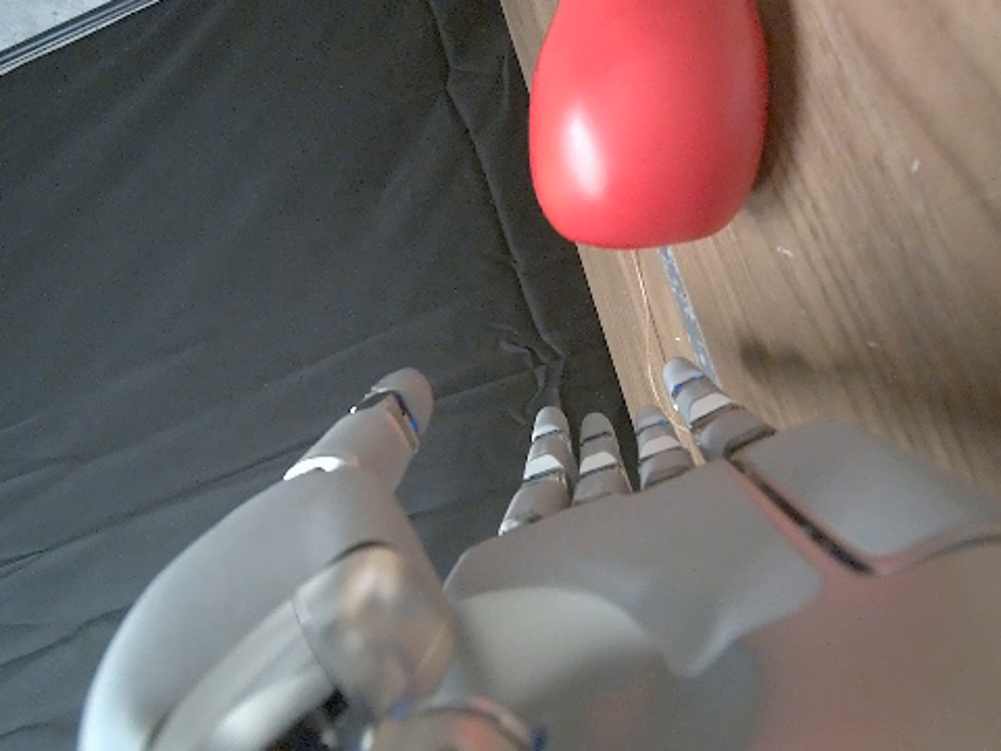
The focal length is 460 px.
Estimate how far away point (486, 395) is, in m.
0.52
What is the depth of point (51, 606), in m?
0.51
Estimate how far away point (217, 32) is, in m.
0.71
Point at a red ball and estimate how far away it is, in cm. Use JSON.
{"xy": [649, 115], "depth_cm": 12.2}
